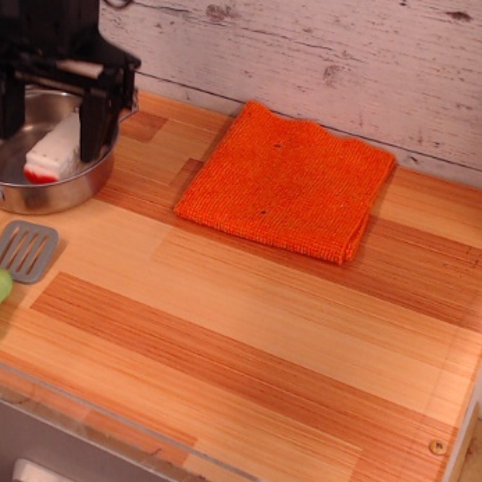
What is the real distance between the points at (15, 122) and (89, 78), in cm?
6.5
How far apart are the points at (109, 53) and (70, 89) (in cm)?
3.2
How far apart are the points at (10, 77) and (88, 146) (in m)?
0.059
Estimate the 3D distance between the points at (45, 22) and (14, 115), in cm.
7.8
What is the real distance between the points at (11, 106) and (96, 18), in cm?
7.2
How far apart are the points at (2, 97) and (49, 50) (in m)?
0.047
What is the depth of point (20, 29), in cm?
44.8
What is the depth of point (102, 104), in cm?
45.6
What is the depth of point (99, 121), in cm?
46.4
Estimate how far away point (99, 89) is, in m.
0.453
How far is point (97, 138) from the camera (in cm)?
47.2
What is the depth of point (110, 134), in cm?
49.6
